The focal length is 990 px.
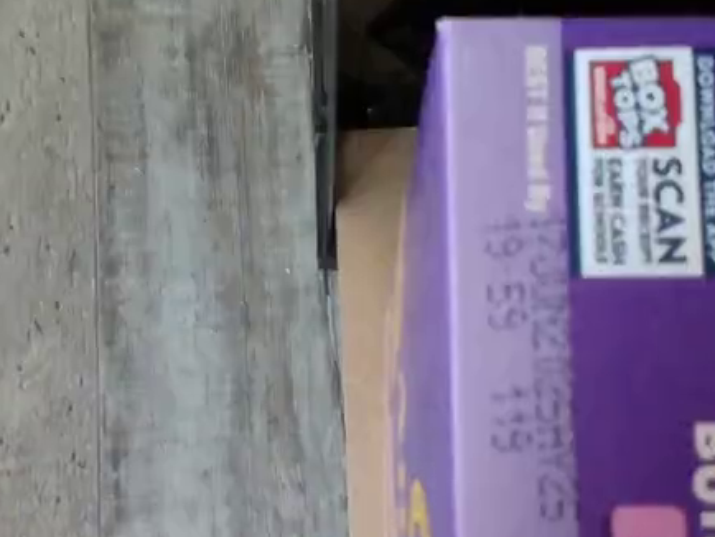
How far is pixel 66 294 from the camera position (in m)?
0.37

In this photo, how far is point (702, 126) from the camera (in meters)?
0.11

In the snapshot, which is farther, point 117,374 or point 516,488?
point 117,374

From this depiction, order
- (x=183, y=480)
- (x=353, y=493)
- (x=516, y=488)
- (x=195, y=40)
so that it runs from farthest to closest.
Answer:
(x=195, y=40) > (x=183, y=480) > (x=353, y=493) > (x=516, y=488)

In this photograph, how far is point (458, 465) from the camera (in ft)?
0.33

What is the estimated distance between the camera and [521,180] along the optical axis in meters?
0.11

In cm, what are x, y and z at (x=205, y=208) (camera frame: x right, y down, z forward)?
(-5.9, -2.3, 38.2)

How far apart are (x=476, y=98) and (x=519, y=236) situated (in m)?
0.02

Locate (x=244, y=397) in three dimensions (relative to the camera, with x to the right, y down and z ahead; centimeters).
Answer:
(-4.2, 4.8, 37.1)

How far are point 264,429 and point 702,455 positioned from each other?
28.1cm

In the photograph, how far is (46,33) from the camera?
0.39 meters

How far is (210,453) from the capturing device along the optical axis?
0.37 meters

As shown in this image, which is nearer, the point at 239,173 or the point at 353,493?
the point at 353,493

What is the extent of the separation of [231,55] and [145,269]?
0.299ft

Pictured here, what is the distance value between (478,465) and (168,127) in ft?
1.01

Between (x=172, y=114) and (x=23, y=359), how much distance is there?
109 mm

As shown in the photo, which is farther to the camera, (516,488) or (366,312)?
(366,312)

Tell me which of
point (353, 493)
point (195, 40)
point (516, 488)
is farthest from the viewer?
point (195, 40)

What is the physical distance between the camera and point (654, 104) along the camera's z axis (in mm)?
106

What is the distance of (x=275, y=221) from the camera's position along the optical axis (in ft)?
1.26

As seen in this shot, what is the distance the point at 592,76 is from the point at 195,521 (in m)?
0.29

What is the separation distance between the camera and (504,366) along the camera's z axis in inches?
4.03

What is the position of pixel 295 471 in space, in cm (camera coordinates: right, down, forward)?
(-2.3, 7.5, 36.7)
